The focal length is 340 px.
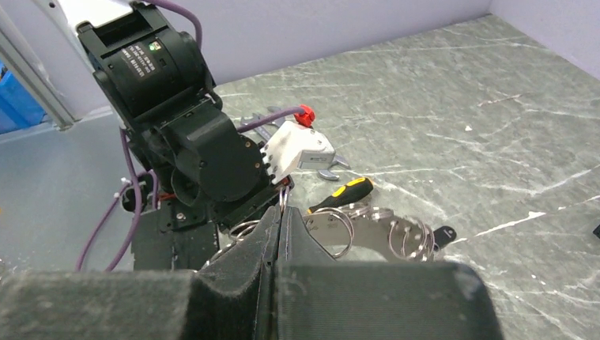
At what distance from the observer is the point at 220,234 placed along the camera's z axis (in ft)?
1.625

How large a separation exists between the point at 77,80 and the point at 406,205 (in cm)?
68.1

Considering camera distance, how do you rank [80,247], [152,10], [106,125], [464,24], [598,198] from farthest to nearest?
[464,24] → [106,125] → [80,247] → [598,198] → [152,10]

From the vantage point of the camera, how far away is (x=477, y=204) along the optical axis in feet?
1.551

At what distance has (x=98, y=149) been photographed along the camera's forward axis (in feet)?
2.168

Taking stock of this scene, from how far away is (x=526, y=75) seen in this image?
64.3cm

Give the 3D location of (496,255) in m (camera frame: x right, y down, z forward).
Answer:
(0.242, 0.106, 0.421)

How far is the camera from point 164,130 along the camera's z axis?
276mm

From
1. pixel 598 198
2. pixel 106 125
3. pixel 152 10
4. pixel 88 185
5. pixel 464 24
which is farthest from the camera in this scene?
pixel 464 24

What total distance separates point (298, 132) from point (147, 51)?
16.1cm

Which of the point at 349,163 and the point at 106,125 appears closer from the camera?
the point at 349,163

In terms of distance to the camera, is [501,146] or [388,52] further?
[388,52]

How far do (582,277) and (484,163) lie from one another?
0.623ft

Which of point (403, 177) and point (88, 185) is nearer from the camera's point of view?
point (403, 177)

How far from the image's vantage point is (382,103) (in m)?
0.644

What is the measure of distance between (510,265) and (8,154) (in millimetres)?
903

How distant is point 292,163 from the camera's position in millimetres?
355

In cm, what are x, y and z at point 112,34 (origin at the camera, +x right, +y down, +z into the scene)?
(-15.0, -10.9, 27.2)

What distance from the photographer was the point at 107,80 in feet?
0.849

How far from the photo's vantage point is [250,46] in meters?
0.736

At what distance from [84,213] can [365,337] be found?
635 mm

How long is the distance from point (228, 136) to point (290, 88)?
1.556ft

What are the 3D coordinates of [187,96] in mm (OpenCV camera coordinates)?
(-96, -63, 292)
